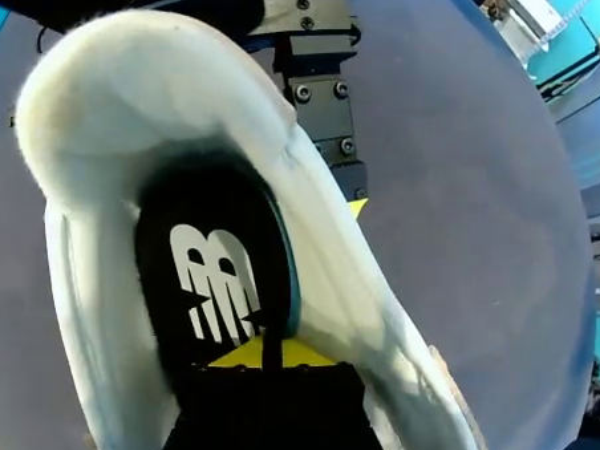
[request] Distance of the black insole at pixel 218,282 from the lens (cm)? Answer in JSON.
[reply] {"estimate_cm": 10.4}
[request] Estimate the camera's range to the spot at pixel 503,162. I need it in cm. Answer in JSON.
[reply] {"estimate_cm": 18.5}
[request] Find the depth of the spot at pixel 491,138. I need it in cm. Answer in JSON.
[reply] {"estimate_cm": 18.7}
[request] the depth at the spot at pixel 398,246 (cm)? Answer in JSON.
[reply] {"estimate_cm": 15.5}
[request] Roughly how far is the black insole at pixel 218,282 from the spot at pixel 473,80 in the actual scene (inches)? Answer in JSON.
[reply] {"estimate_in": 10.4}
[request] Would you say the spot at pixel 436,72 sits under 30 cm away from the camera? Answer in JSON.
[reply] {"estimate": true}
